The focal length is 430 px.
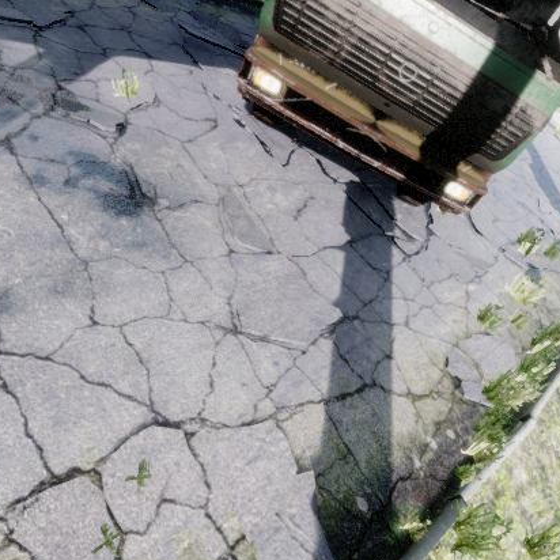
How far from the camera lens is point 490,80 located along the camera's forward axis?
3810 millimetres

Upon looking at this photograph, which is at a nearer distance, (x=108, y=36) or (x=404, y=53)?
(x=404, y=53)

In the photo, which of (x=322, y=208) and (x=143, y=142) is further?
(x=322, y=208)

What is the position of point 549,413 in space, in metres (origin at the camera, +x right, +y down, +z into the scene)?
(3.05, 1.51, 4.61)

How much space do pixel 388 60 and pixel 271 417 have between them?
3303mm

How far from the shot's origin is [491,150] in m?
4.19

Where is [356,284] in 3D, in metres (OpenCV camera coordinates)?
(0.87, 0.05, 4.75)

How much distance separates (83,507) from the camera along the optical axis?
2578mm

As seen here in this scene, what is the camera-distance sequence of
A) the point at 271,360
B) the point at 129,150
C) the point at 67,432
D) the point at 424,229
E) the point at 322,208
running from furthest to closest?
the point at 424,229, the point at 322,208, the point at 129,150, the point at 271,360, the point at 67,432

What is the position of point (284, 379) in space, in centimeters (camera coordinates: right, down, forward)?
(6, 82, 363)

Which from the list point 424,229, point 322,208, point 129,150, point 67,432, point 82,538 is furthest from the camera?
point 424,229

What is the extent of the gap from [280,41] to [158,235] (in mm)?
2203

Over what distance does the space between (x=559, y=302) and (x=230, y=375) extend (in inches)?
219

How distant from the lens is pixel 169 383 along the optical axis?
10.7ft

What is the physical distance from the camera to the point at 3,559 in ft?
7.78

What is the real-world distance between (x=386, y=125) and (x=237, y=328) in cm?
261

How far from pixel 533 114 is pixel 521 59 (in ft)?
1.73

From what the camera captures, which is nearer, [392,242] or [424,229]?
[392,242]

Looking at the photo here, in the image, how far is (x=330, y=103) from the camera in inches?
169

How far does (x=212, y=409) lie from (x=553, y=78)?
420 centimetres

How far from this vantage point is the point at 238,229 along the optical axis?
14.5 feet

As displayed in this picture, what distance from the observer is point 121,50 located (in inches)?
233

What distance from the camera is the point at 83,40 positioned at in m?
5.73
